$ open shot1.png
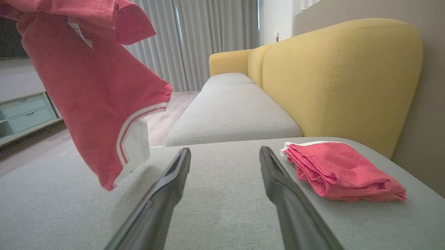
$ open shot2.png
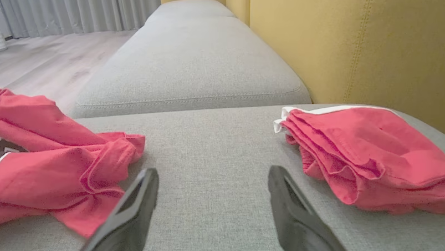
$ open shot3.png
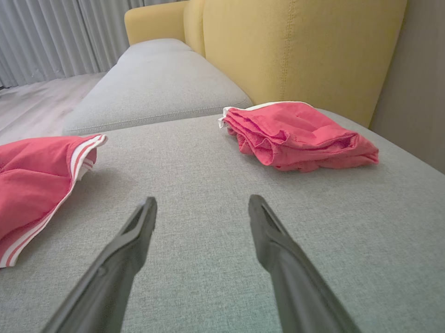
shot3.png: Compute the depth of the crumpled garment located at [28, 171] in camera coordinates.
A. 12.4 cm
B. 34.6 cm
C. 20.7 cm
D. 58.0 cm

C.

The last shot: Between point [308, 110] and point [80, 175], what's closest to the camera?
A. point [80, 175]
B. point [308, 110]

A.

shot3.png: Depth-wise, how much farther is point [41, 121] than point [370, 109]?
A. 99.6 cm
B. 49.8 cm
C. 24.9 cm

A.

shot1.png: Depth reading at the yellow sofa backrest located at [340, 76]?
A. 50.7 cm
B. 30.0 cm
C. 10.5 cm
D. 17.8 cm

A.

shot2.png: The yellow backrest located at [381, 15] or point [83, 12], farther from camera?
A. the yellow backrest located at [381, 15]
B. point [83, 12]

B.

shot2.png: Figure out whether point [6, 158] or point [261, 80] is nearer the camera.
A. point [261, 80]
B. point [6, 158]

B.

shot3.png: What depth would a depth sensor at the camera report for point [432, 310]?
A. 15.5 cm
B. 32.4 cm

A.

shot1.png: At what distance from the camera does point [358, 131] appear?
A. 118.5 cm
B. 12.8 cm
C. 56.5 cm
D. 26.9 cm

C.

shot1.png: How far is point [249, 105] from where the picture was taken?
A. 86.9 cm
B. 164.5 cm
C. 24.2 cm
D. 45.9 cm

A.

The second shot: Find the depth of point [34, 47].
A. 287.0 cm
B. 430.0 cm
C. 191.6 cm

A.

